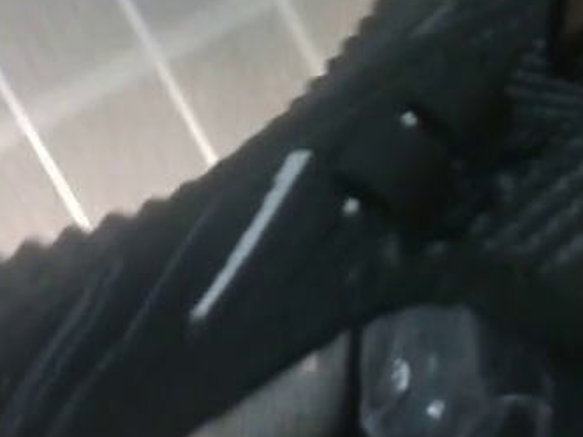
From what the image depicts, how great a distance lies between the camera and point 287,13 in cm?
30.4

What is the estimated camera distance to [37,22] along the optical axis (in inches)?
11.37

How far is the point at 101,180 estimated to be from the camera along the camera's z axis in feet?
0.97

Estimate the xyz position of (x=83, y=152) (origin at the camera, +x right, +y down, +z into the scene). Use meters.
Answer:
(-0.057, -0.018, 0.294)

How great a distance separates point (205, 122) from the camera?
0.987ft

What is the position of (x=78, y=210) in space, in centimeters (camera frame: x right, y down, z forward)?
(-5.8, -0.2, 29.4)

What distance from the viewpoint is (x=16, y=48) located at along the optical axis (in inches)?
11.34

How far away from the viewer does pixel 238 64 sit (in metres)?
0.30

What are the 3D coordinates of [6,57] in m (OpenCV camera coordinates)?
(-0.076, -0.043, 0.288)

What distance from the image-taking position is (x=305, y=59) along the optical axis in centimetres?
30.7

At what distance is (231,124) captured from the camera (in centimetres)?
30.2

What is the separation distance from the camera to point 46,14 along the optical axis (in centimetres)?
28.9
